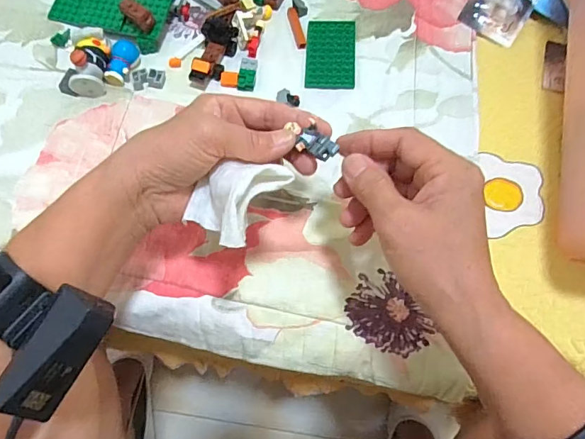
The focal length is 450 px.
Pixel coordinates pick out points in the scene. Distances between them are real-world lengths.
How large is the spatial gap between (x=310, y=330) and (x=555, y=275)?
0.211m

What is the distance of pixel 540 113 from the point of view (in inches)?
16.99

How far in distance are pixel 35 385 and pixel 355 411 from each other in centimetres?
65.4

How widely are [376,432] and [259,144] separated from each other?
632 millimetres

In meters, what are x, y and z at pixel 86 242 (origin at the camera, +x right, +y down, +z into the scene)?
(-0.124, 0.014, 0.263)

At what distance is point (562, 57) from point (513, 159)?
0.403 feet

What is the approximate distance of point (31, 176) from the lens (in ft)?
1.266

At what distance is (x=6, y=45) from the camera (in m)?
0.435

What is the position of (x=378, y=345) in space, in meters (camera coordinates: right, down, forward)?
(0.068, 0.101, 0.360)

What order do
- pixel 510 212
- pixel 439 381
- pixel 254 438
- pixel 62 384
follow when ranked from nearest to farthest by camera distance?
pixel 62 384 < pixel 439 381 < pixel 510 212 < pixel 254 438

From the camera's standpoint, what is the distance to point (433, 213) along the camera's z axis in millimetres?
249

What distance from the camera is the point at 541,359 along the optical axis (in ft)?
0.771

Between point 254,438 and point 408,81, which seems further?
point 254,438

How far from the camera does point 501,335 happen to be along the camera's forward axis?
0.237 metres

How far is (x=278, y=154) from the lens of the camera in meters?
0.292

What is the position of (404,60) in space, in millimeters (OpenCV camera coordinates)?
(109, -155, 442)

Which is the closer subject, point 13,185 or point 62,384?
point 62,384

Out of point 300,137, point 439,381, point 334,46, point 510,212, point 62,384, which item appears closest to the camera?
point 62,384

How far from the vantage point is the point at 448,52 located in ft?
1.468

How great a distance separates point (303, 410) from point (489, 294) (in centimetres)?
60.3

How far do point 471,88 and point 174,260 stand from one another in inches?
12.58

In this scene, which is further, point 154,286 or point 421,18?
point 421,18

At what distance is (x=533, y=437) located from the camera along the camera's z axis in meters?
0.236
